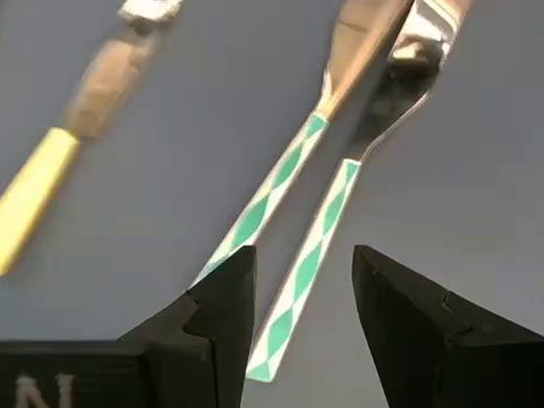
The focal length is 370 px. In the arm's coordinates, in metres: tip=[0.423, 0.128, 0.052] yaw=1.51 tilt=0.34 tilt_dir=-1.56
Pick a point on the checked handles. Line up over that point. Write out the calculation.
Checked handles: at (308, 263)
Spot straight below the gripper: (341, 210)
Gap right in the picture ~ -0.011 m
Gap up in the picture ~ -0.027 m
Picture right, in the arm's axes = (cos(yaw), sin(yaw)) = (cos(1.51), sin(1.51)) = (0.061, 0.998)
Picture up, in the arm's axes = (-sin(yaw), cos(yaw)) = (-0.998, 0.061)
Move = gap right * picture right + gap up * picture up = -0.011 * (0.061, 0.998) + (-0.027) * (-0.998, 0.061) = (0.026, -0.013) m
Goal = tip + move = (0.423, 0.128) + (0.026, -0.013) = (0.449, 0.115) m
Distance to move = sqrt(0.026**2 + (-0.013)**2) = 0.029 m
Already lined up (within 0.02 m)? 0.029 >= 0.02, so no
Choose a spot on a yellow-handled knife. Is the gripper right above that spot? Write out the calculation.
Yellow-handled knife: at (25, 215)
Spot straight below the gripper: (341, 210)
Gap right in the picture ~ -0.154 m
Gap up in the picture ~ -0.018 m
Picture right, in the arm's axes = (cos(yaw), sin(yaw)) = (cos(1.51), sin(1.51)) = (0.061, 0.998)
Picture up, in the arm's axes = (-sin(yaw), cos(yaw)) = (-0.998, 0.061)
Move = gap right * picture right + gap up * picture up = -0.154 * (0.061, 0.998) + (-0.018) * (-0.998, 0.061) = (0.009, -0.155) m
Goal = tip + move = (0.423, 0.128) + (0.009, -0.155) = (0.432, -0.027) m
Distance to move = sqrt(0.009**2 + (-0.155)**2) = 0.155 m
Lined up (within 0.02 m)? 0.155 >= 0.02, so no
